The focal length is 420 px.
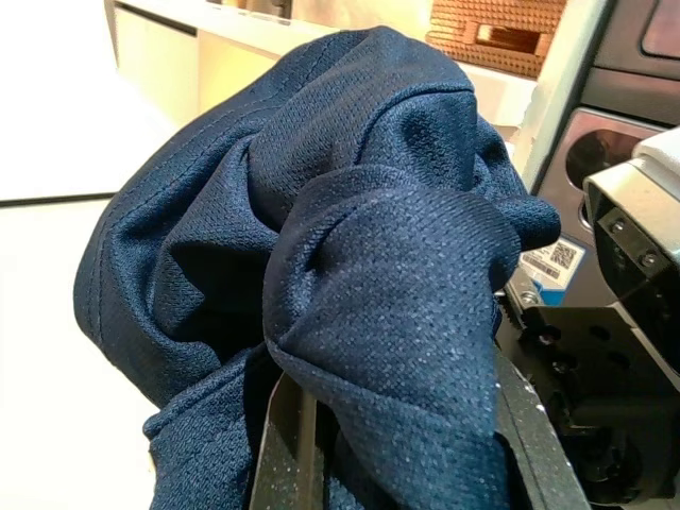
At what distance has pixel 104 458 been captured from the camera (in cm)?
72.2

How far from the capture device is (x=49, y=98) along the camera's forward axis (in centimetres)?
126.2

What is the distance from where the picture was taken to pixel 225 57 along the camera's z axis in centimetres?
77.3

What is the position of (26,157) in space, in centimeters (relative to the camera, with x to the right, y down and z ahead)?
(-99.5, -32.4, 130.8)

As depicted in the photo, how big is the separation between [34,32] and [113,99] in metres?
0.255

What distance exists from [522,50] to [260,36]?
0.349m

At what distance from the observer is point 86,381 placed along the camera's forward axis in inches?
33.22

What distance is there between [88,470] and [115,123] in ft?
3.705

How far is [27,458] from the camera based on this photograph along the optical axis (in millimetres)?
694

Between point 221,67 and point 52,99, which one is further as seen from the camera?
point 52,99

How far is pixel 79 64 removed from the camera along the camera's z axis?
4.124 ft

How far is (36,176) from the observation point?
1352 mm

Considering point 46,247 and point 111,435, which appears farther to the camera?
point 46,247

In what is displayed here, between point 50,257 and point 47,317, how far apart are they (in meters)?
0.269

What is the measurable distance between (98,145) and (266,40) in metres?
1.096

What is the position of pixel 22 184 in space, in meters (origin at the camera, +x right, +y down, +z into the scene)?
(-1.030, -0.246, 1.341)

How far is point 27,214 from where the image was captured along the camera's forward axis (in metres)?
1.320

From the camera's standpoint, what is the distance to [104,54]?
4.199 ft

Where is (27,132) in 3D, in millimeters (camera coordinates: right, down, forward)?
(-965, -394, 1273)

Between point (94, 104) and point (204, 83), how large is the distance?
721mm

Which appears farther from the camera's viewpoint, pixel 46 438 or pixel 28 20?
pixel 28 20
